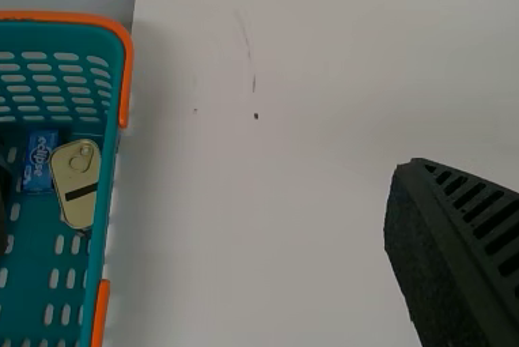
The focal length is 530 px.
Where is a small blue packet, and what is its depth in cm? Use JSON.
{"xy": [44, 142], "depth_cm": 61.5}
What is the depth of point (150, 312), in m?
0.426
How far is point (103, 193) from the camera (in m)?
0.403
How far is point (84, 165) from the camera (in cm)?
57.8
